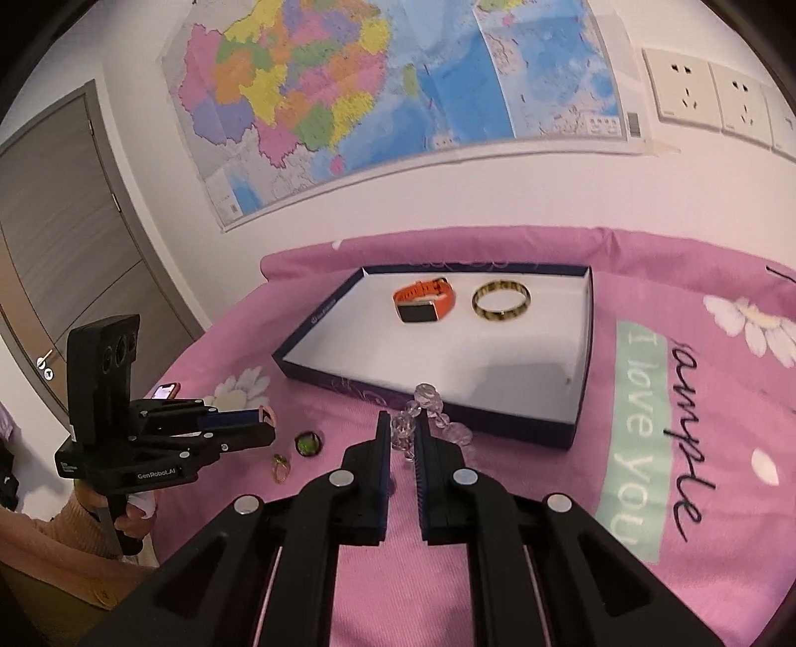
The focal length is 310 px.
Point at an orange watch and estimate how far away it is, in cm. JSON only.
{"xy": [413, 306], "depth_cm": 31.0}
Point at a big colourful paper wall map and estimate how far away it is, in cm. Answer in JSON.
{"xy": [291, 97], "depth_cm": 35.2}
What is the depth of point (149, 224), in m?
0.988
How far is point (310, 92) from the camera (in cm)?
33.5
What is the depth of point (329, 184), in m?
0.455
